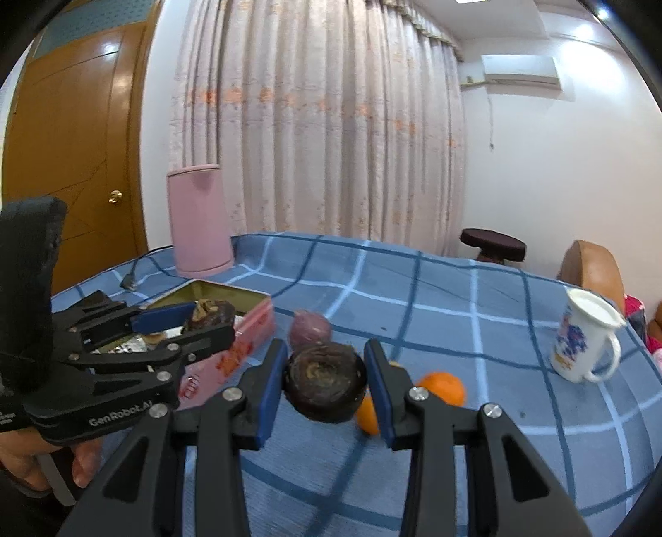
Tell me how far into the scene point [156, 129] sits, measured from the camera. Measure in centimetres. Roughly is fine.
Roughly 80 centimetres

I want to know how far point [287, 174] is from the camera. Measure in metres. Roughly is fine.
Roughly 1.20 metres

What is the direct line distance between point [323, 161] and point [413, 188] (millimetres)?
Roughly 887 millimetres

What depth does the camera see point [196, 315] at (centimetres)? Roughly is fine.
Roughly 16 centimetres

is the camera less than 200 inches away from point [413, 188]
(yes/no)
Yes

